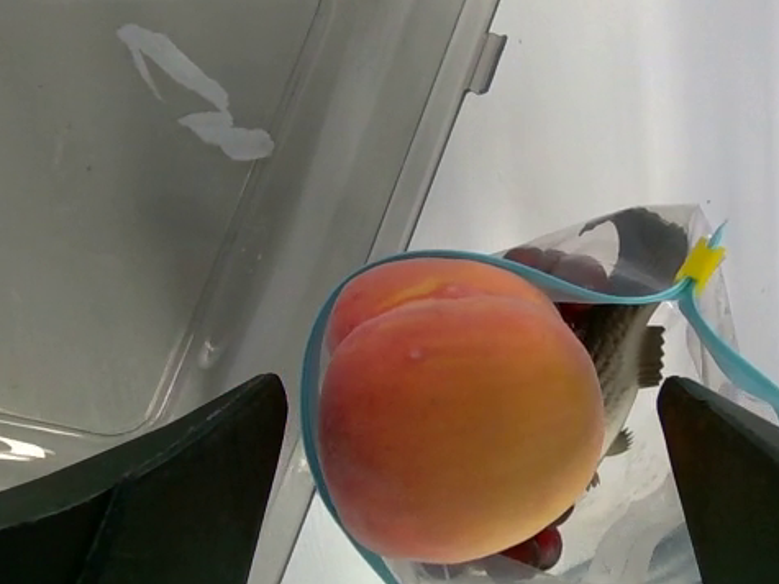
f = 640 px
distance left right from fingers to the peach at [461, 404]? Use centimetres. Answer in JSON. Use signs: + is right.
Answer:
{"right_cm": -0.3}
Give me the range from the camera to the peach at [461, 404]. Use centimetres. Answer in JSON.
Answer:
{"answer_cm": 14.2}
